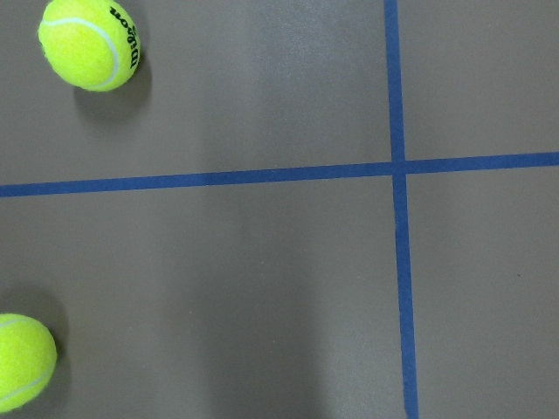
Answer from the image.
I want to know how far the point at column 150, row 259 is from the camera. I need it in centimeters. 32.7 centimeters
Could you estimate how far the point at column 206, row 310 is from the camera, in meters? 0.322 meters
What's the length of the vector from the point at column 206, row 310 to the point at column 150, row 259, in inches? 2.4 inches
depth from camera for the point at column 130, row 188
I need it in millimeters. 329 millimeters
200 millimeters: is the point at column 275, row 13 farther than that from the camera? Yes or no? Yes
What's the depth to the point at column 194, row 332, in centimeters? 32.2 centimeters
